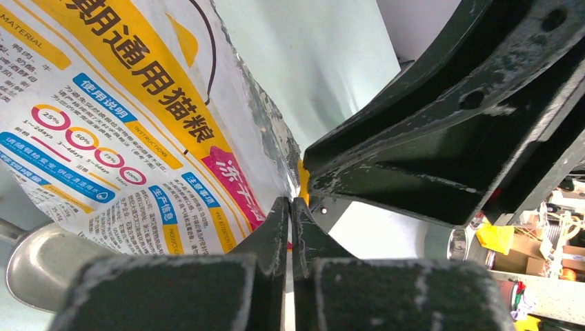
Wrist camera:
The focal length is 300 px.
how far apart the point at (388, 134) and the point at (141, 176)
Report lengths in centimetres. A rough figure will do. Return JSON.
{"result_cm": 16}
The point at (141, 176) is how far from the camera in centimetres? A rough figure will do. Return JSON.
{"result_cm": 20}
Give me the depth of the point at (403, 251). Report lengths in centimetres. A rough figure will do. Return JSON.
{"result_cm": 70}
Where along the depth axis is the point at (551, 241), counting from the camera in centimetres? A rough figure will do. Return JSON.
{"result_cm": 327}
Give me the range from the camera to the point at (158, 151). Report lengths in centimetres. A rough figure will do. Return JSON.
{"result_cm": 18}
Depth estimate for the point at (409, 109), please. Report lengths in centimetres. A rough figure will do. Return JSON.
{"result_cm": 15}
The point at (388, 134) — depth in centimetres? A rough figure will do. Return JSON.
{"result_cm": 13}
